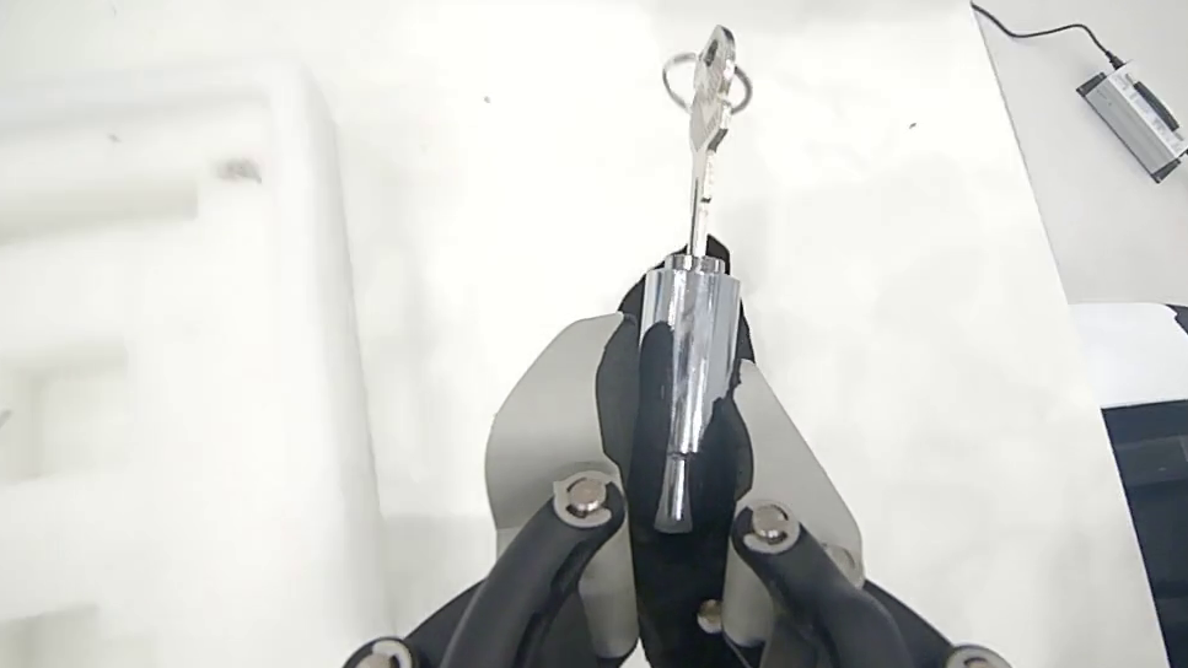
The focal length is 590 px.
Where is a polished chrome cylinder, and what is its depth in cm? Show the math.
Location: (689, 294)
Edge pixels: (691, 257), (691, 528)
Apparent size = 528 - 257 = 271 px
Actual size ≈ 5.1 cm
Distance from the camera = focal length · actual size / apparent size = 590 · 5.1 / 271 = 11.1 cm
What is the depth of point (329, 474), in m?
0.207
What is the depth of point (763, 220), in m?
0.327
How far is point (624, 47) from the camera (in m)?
0.345
